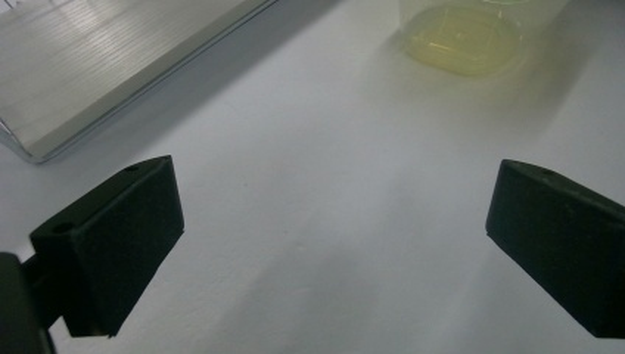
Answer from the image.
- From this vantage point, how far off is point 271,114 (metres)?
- About 0.187 metres
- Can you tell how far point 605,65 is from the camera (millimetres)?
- About 188 millimetres
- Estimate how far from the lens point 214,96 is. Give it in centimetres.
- About 19.8 centimetres
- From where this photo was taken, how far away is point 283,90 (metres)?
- About 0.197 metres
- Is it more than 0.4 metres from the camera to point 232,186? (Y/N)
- N
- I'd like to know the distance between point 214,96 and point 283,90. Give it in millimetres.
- About 43 millimetres
